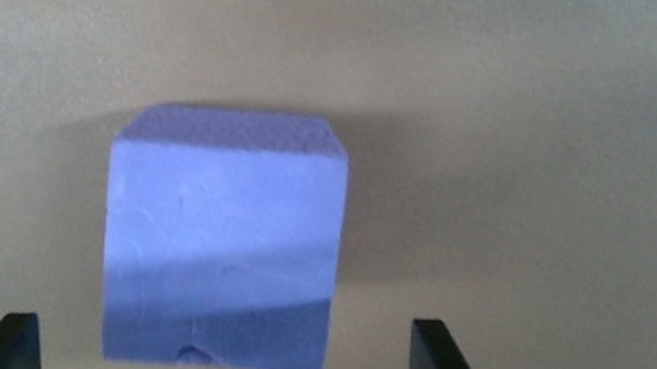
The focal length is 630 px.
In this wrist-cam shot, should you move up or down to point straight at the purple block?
Up from the camera's view.
